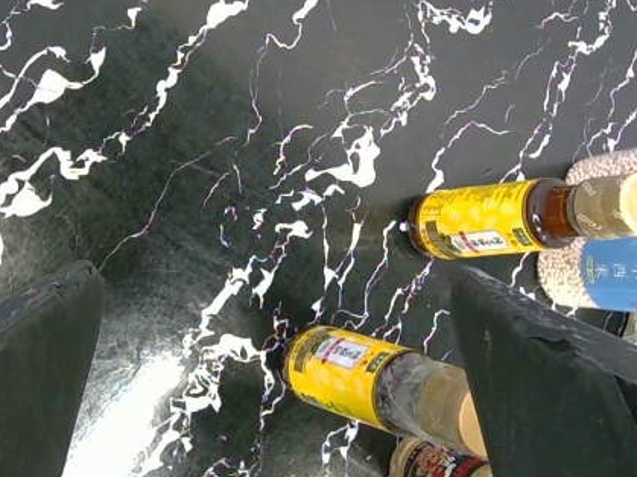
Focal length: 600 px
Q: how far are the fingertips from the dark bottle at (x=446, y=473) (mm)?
232 mm
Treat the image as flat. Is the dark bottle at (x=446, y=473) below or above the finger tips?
below
